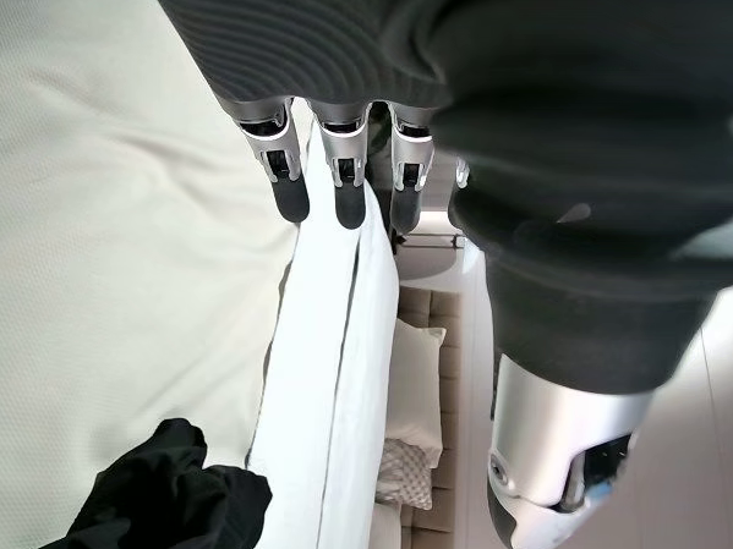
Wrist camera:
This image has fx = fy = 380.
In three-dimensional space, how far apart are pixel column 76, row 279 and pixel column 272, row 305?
29.5 cm
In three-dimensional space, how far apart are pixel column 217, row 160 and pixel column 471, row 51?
47.3 cm
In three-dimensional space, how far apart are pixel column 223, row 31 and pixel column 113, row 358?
34.3 cm
